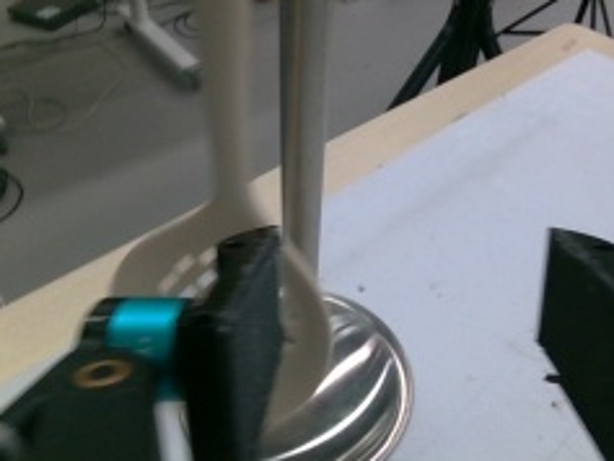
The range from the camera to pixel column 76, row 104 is 173 centimetres.
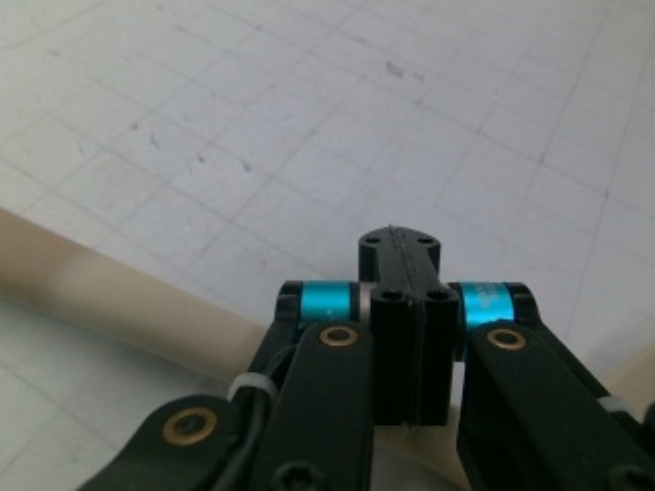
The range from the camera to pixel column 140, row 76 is 16 centimetres.
